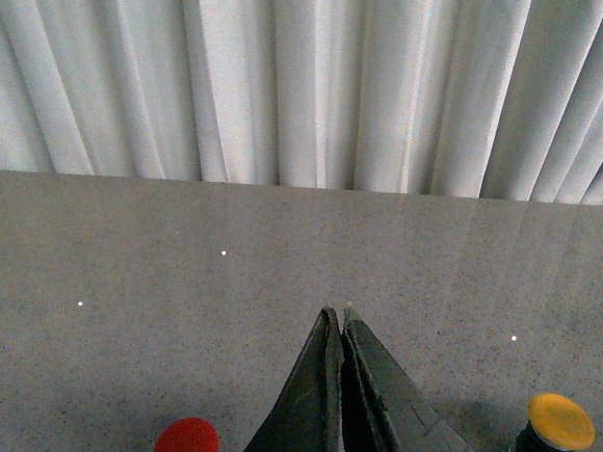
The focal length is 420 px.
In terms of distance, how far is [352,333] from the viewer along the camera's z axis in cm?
8.7

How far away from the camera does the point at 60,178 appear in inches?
30.31

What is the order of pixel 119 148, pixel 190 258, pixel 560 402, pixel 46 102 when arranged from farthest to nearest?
pixel 119 148, pixel 46 102, pixel 190 258, pixel 560 402

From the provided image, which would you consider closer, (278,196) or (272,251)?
(272,251)

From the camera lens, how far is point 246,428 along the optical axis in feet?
1.08

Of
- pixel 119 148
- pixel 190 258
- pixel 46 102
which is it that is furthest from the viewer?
pixel 119 148

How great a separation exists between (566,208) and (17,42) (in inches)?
35.38

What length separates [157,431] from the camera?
12.83 inches

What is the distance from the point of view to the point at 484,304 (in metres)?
0.47

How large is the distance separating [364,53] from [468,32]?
14.3 centimetres

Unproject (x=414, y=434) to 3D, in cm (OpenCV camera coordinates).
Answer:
(1.7, 3.1, 6.2)

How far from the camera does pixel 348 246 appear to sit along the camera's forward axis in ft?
1.87

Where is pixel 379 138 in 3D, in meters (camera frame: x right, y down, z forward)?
(0.124, -0.138, 0.661)

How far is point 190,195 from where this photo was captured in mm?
709

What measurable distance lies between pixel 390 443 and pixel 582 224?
707 mm

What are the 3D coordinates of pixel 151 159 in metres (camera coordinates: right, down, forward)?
(-0.262, -0.116, 0.724)

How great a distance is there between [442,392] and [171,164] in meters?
0.58

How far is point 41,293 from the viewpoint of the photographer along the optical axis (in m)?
0.48

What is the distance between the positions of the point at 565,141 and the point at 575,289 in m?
0.25

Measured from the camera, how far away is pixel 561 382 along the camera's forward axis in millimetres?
373

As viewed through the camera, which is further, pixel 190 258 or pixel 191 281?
pixel 190 258

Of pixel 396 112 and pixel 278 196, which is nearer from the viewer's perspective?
pixel 396 112

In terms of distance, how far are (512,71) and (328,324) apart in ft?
2.10
